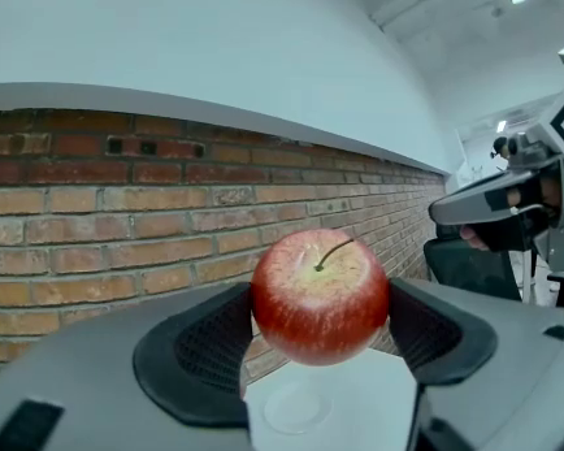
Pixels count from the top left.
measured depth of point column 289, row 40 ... 44.9 cm
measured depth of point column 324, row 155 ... 70.2 cm
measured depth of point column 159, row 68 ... 26.6 cm
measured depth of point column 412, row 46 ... 155.1 cm
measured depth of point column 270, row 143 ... 56.7 cm
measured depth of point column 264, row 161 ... 55.6 cm
